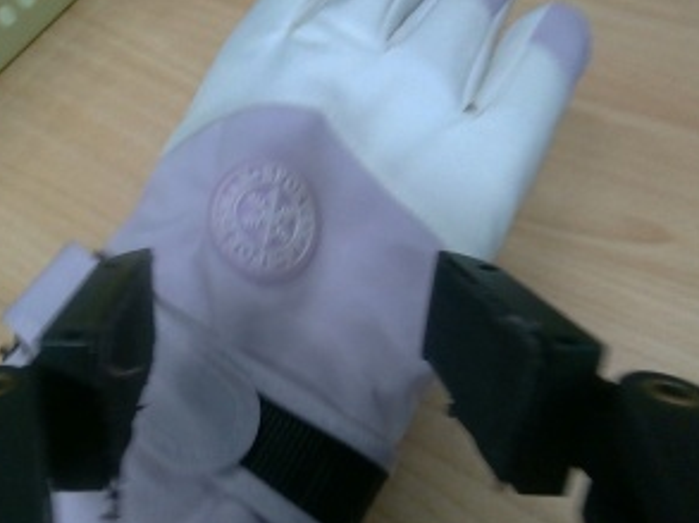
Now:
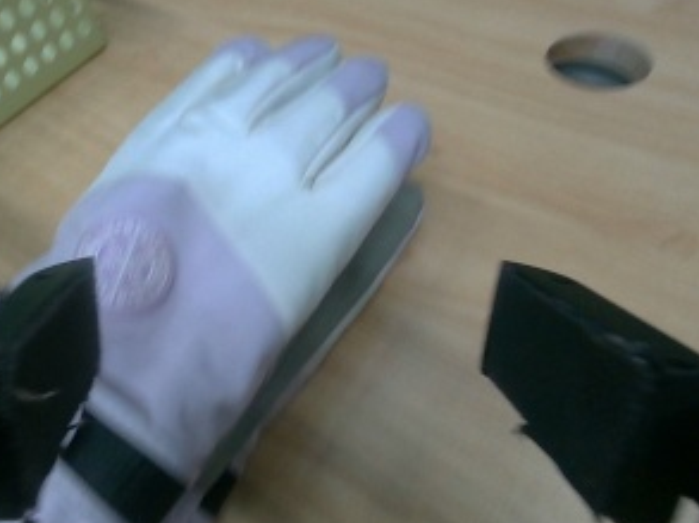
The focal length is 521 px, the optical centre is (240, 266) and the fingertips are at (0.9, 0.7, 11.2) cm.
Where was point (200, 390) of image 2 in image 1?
[376, 364]
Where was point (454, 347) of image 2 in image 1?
[591, 282]
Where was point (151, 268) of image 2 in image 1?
[297, 222]
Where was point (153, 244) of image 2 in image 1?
[297, 192]
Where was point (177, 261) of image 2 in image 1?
[321, 212]
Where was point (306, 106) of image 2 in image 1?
[442, 9]
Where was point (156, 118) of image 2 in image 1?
[251, 32]
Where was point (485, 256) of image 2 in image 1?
[613, 182]
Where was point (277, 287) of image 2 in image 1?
[452, 237]
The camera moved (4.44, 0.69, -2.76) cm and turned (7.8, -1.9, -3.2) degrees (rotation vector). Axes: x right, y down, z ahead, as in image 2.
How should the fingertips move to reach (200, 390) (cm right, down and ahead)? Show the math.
Same point in image 1: (376, 364)
Lens distortion: small
With the camera's turn undone = (376, 364) rotated by (-7.8, 1.9, 3.2) degrees = (392, 450)
Shift in x = 392 − 200 = 192 px
Pixels from centre = 392 − 240 = 152 px
Depth = (focal length × move right − pixels from centre × move ahead) ÷ shift = (521 × 4.44 − 152 × (-2.76)) ÷ 192 = (2313.24 − (-419.52)) ÷ 192 = 2732.76 ÷ 192 = 14.2 cm
Right of the camera = (x − centre x) × depth ÷ focal length = (200 − 240) × 14.2 ÷ 521 = -1.1 cm
Down from the camera = (y − centre y) × depth ÷ focal length = (390 − 266) × 14.2 ÷ 521 = 3.4 cm
Offset = (right, down, depth) − fingertips = (-1.1, 3.4, 14.2) − (0.9, 0.7, 11.2) = (-2.0, 2.7, 3.0) cm
Between the fingers? no
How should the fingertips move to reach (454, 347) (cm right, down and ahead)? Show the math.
Same point in image 1: (591, 282)
Lens distortion: small
With the camera's turn undone = (591, 282) rotated by (-7.8, 1.9, 3.2) degrees = (619, 376)
Shift in x = 619 − 454 = 165 px
Pixels from centre = 619 − 240 = 379 px
Depth = (focal length × move right − pixels from centre × move ahead) ÷ shift = (521 × 4.44 − 379 × (-2.76)) ÷ 165 = (2313.24 − (-1046.04)) ÷ 165 = 3359.28 ÷ 165 = 20.4 cm
Right of the camera = (x − centre x) × depth ÷ focal length = (454 − 240) × 20.4 ÷ 521 = 8.4 cm
Down from the camera = (y − centre y) × depth ÷ focal length = (347 − 266) × 20.4 ÷ 521 = 3.2 cm
Offset = (right, down, depth) − fingertips = (8.4, 3.2, 20.4) − (0.9, 0.7, 11.2) = (7.5, 2.5, 9.2) cm
Between the fingers? no
